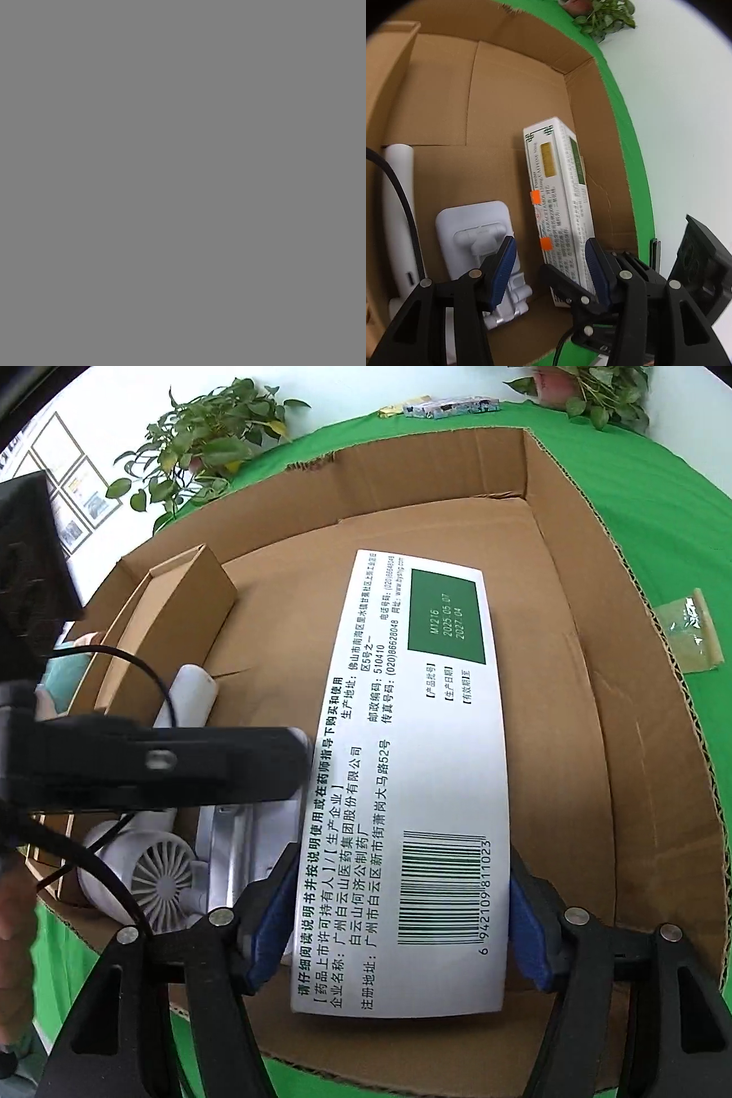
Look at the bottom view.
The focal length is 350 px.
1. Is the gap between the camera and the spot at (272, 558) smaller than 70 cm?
yes
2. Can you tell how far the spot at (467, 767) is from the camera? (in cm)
11.1 cm
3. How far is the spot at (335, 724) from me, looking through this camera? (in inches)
4.6 in
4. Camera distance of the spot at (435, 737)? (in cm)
11.5 cm
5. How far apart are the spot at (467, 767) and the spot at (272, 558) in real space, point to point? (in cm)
29.2 cm
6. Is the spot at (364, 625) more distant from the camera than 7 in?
no
